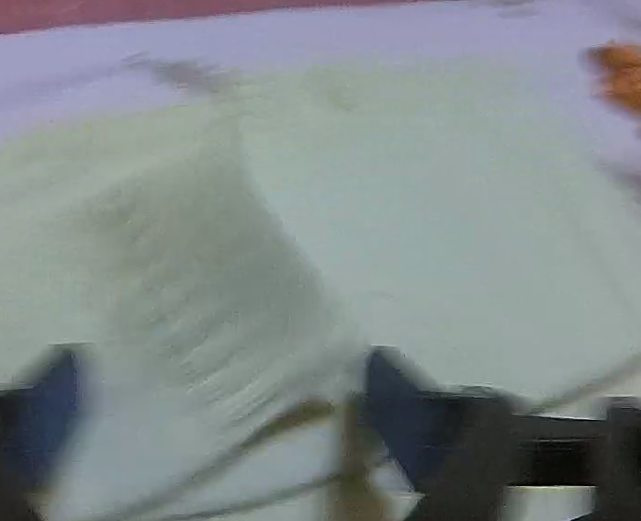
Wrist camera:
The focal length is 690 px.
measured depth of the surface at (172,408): 14.7cm
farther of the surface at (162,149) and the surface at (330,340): the surface at (162,149)
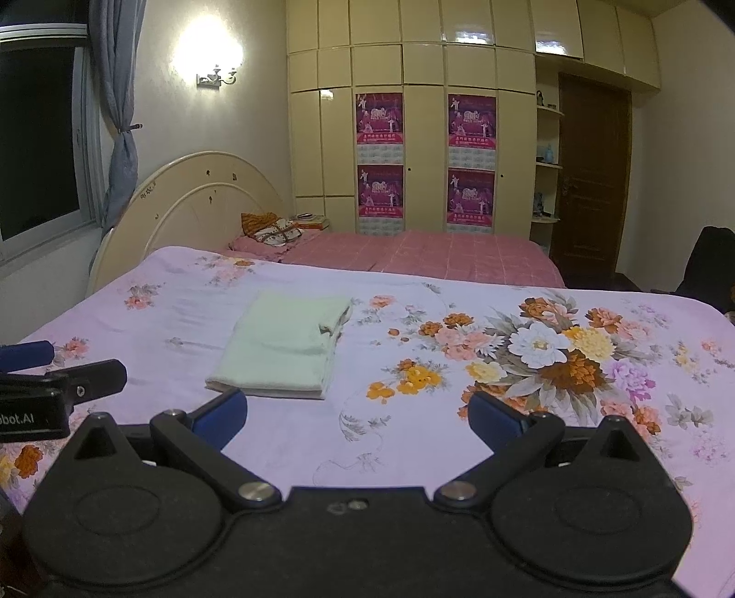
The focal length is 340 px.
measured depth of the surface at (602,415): 38.0cm
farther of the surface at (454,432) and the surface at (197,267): the surface at (197,267)
